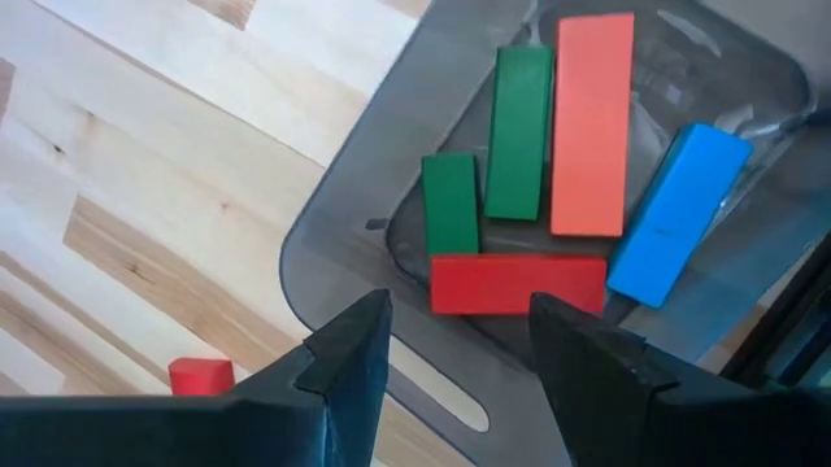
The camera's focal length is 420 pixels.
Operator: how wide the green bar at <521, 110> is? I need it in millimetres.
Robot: 24 mm
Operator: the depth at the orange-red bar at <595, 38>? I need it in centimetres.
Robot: 17 cm
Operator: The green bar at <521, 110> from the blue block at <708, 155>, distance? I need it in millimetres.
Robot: 75 mm
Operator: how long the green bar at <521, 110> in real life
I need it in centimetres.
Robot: 7 cm
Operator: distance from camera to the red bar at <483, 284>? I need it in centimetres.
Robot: 18 cm
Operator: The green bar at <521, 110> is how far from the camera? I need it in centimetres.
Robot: 18 cm
